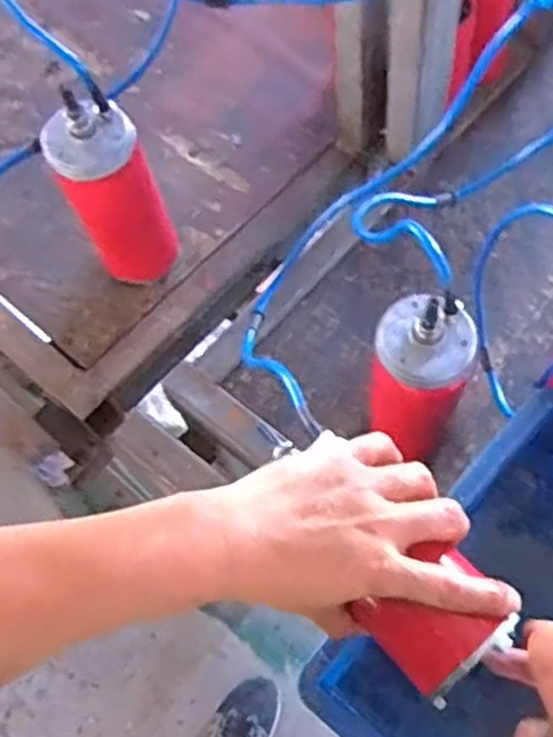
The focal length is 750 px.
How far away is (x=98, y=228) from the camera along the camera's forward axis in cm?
71.3

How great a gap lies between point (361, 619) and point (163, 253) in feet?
1.399

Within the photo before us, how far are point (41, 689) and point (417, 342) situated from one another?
1.175 metres

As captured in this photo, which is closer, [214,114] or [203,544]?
[203,544]

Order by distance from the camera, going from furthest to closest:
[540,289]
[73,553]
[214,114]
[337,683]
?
[214,114] > [540,289] > [337,683] > [73,553]

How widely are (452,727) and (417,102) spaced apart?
0.551 m

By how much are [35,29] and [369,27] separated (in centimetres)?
28.0

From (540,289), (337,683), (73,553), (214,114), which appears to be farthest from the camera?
(214,114)

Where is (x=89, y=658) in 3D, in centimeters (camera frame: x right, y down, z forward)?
(-35.2, 55.0, 139.1)

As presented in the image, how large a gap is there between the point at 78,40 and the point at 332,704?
0.778 meters

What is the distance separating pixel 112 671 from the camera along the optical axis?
1.368 meters

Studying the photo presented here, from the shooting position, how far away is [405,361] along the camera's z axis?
555 millimetres

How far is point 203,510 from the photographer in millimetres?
412

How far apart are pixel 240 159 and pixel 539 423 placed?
19.11 inches

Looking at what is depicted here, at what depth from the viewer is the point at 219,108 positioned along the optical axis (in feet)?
2.937

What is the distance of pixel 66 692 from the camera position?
4.500 ft

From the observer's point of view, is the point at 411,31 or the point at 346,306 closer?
the point at 411,31

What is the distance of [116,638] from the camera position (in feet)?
4.607

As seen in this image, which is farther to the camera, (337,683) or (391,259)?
(391,259)

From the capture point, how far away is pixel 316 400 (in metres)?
0.743

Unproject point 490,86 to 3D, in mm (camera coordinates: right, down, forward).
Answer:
(241, -308, 874)

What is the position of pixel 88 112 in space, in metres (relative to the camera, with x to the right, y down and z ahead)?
(-0.148, -0.200, 0.659)

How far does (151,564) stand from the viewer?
38.7 cm
